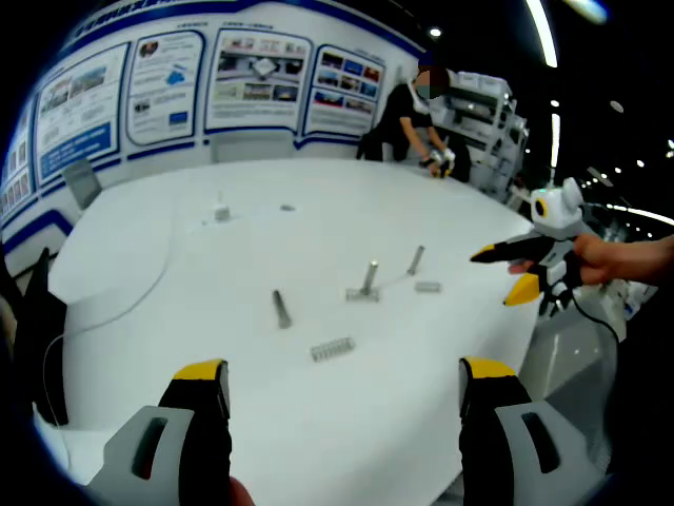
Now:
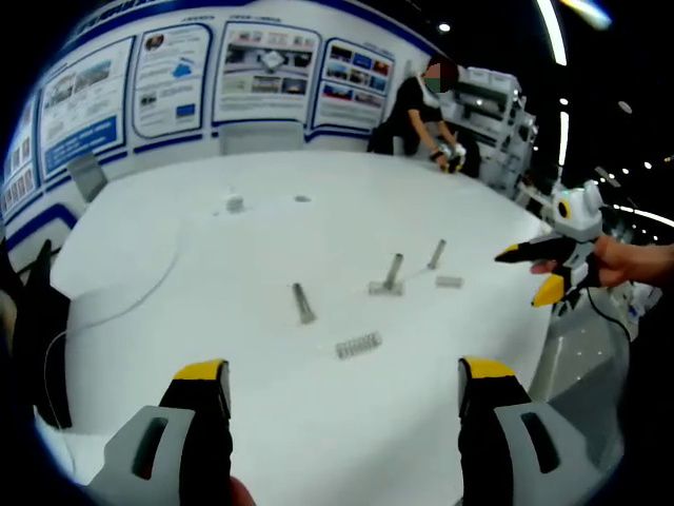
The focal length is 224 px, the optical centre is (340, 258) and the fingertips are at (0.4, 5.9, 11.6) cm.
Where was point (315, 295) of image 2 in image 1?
[293, 301]
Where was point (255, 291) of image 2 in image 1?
[238, 297]
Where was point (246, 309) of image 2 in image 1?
[230, 314]
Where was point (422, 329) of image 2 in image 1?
[398, 333]
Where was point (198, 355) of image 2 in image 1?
[196, 356]
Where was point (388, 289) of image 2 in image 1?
[365, 295]
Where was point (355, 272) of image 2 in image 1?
[334, 278]
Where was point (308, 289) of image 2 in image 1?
[287, 295]
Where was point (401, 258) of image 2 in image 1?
[376, 265]
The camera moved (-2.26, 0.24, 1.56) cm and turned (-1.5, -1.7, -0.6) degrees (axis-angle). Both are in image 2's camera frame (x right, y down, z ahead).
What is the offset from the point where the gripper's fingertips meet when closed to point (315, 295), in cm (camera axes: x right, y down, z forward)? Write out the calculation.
In image 1: (293, 301)
Lens distortion: too large to triangulate
Depth by eye ≈ 29.3 cm
Right of the camera ≈ -3.4 cm
Down from the camera ≈ 5.0 cm
Offset = (right, down, depth) − fingertips = (-3.4, 5.0, 29.3) − (0.4, 5.9, 11.6) = (-3.8, -0.9, 17.7) cm
Would the fingertips close on that exact spot? no
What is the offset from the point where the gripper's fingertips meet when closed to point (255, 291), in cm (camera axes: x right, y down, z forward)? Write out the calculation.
In image 1: (238, 297)
Lens distortion: small
With the camera's turn undone = (238, 297) rotated by (1.5, 1.7, 0.6) degrees = (246, 290)
Shift in x = 246 − 255 = -9 px, too small to triangulate
Depth by eye ≈ 27.7 cm
Right of the camera ≈ -11.2 cm
Down from the camera ≈ 4.4 cm
Offset = (right, down, depth) − fingertips = (-11.2, 4.4, 27.7) − (0.4, 5.9, 11.6) = (-11.6, -1.5, 16.1) cm
Would the fingertips close on that exact spot? no
